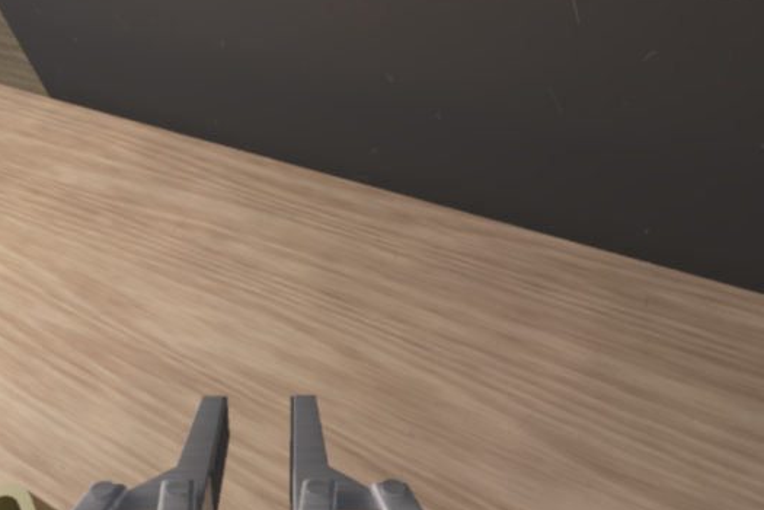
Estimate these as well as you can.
Determine the displacement, expressed in the gripper frame, that brings the fingertips to point (706, 139). No need to be exact. -> Right 25 centimetres / up 4 centimetres / forward 22 centimetres
Q: how far are the fingertips from point (156, 401)? No need to be exact. -> 21 centimetres
How far from the tips of my gripper is point (712, 503)? No need to be exact. -> 23 centimetres
